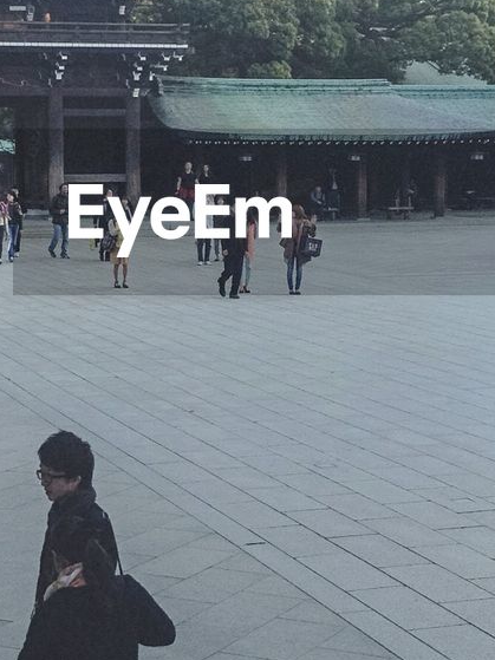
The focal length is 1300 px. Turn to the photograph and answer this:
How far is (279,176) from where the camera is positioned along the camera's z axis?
134 ft

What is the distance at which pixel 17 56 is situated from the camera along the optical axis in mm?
35585

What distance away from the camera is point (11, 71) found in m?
35.7

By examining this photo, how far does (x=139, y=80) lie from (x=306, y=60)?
1125cm

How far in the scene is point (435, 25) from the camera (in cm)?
4460

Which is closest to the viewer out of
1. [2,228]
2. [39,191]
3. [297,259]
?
[297,259]

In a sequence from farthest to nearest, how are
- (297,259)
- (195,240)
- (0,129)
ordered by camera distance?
(0,129) → (195,240) → (297,259)

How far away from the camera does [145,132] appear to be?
132ft

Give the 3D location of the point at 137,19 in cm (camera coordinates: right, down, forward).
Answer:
(-395, -1120, 4610)

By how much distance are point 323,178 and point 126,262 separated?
65.0ft

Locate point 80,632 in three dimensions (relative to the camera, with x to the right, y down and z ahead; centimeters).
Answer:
(-54, 97, 427)

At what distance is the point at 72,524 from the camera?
14.2ft

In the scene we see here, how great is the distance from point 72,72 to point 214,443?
1062 inches

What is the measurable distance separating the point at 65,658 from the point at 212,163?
36980mm

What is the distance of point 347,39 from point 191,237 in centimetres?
1337

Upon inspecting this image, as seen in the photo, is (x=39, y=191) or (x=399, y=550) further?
(x=39, y=191)

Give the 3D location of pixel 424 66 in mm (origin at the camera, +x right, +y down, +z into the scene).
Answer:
(6894, -10239, 50303)

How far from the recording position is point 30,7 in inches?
1433

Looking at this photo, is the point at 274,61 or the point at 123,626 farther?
the point at 274,61

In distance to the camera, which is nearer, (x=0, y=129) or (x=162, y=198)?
(x=162, y=198)

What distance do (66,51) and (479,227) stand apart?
540 inches

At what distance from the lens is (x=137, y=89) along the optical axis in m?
36.9

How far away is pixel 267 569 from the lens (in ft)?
25.7
